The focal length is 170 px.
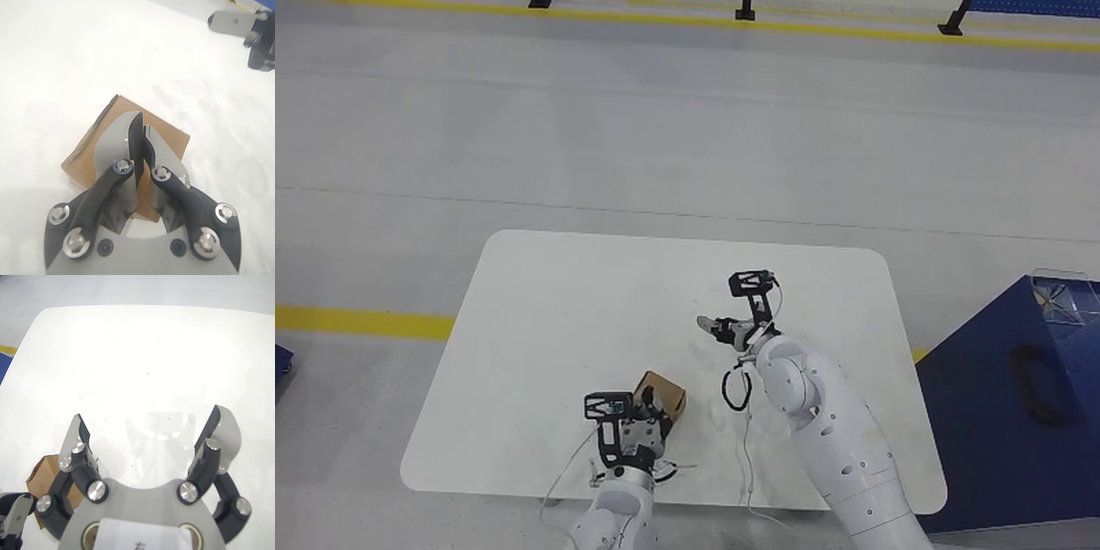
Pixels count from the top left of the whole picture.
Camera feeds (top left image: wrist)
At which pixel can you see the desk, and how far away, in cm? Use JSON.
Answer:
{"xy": [12, 46], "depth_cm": 24.8}

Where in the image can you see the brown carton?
(85, 154)

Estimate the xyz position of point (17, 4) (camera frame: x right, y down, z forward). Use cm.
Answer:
(-21.5, -23.7, 28.6)

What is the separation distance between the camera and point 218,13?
6.55 inches

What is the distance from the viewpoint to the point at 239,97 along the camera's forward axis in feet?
1.20

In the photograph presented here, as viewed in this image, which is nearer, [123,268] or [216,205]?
[123,268]

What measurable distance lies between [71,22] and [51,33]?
0.05 metres

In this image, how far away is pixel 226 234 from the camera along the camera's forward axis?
6.8cm

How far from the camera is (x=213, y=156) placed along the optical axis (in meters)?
0.27

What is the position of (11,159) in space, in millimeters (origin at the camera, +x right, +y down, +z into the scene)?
(-136, 24, 188)

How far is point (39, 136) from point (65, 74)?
0.11 m

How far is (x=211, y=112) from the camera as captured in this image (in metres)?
0.32

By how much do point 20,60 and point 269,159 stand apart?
0.45 m

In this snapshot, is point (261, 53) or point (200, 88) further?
point (200, 88)

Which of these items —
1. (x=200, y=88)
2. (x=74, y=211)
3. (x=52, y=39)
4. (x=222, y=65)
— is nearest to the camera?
(x=74, y=211)

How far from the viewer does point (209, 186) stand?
0.25 m

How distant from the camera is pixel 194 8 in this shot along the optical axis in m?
1.96

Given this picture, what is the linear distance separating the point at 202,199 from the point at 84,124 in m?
0.19

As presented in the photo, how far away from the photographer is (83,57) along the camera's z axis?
28.0cm
